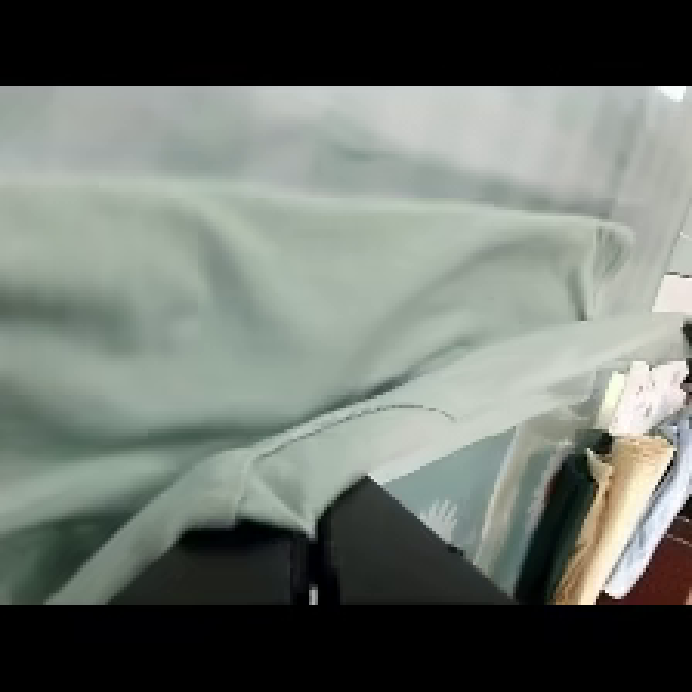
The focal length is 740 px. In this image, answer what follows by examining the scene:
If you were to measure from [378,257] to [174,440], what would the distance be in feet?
0.453

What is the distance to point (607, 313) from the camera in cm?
73.4

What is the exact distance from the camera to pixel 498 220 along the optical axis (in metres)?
0.451

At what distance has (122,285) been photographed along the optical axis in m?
0.242

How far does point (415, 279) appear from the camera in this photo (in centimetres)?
39.4

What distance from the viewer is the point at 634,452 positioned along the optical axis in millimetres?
828

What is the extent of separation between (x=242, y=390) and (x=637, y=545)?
1121mm

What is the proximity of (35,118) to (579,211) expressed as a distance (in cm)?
46.3

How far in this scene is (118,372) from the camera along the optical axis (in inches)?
9.92

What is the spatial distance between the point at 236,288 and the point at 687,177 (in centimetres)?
69.6

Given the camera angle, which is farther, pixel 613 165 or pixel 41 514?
pixel 613 165

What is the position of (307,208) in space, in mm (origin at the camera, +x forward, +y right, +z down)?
(307, -6, -62)

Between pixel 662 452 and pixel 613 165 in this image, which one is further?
pixel 662 452

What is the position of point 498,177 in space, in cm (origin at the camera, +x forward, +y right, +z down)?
(44.1, 10.5, -10.7)

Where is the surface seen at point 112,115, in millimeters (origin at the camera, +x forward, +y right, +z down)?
(221, -62, -72)

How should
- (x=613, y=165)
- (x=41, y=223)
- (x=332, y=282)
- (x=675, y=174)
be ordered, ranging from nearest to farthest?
(x=41, y=223) < (x=332, y=282) < (x=613, y=165) < (x=675, y=174)

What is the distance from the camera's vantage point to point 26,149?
0.667ft

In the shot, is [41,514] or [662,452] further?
[662,452]

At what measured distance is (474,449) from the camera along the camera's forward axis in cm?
56.5

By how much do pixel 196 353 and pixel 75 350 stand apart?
5.3cm

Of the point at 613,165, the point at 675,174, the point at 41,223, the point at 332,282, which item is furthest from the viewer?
the point at 675,174

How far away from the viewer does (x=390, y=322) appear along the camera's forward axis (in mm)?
386

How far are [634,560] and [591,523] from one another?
0.505 meters
